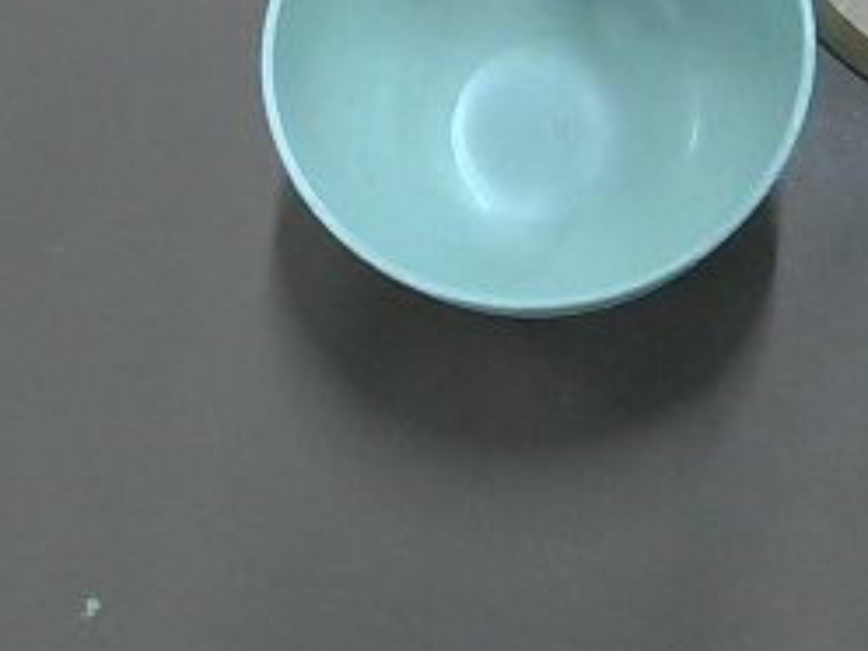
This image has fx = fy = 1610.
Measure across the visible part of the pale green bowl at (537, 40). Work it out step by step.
Actual size ≈ 13.2 cm
Opposite edges: (264, 57), (813, 57)
Apparent size = 813 − 264 = 549 px
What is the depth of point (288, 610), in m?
0.41
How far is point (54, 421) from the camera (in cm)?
43.1
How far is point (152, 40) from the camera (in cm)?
45.8
